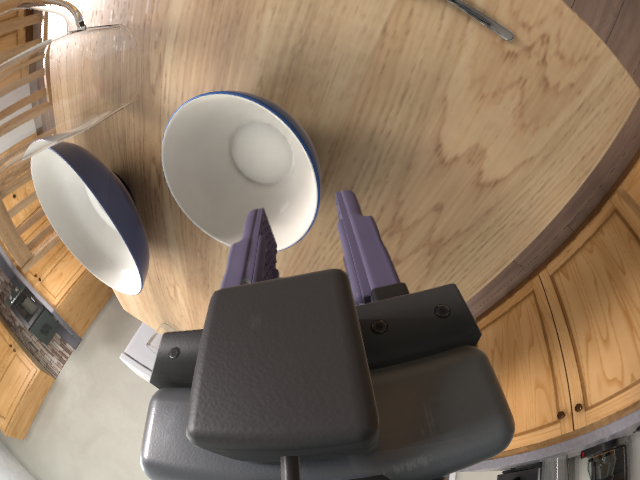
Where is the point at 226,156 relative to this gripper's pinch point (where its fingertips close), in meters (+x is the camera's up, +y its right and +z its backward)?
(0.073, -0.086, -0.099)

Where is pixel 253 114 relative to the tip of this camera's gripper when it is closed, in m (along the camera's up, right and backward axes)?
(0.098, -0.049, -0.059)

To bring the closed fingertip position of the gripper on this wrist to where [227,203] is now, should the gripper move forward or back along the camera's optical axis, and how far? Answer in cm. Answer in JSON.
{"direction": "forward", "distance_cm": 11.3}

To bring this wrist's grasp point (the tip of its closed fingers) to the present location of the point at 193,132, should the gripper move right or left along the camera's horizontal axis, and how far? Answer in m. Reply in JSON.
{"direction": "left", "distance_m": 0.106}

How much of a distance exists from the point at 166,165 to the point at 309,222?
0.14m

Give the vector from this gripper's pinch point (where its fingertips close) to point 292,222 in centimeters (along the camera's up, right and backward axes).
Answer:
(0.4, -1.6, -9.2)

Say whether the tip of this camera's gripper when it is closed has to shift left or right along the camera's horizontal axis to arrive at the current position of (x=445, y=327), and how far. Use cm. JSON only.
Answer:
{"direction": "right", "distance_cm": 4.1}

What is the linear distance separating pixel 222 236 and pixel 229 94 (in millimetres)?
143

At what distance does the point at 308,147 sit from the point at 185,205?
0.14 m

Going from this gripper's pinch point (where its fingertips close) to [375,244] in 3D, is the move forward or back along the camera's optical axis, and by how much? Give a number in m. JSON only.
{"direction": "back", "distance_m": 0.050}

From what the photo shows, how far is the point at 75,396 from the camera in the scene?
1434mm

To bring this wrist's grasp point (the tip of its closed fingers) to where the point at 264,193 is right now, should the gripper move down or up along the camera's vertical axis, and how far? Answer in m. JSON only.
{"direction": "up", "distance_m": 0.036}

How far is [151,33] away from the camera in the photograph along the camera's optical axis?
0.19 m

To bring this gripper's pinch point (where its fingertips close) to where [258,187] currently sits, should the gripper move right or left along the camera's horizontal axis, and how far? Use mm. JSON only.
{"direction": "left", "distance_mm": 54}

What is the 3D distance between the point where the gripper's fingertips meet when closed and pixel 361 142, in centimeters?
11.1

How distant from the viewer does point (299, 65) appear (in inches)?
7.64

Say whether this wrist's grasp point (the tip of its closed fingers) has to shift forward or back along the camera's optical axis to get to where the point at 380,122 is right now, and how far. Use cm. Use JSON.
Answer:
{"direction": "forward", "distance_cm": 5.3}

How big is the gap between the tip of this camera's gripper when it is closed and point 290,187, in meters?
0.11

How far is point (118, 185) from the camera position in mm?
272

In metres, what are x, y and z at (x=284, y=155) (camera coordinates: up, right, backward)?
(0.079, -0.033, -0.246)
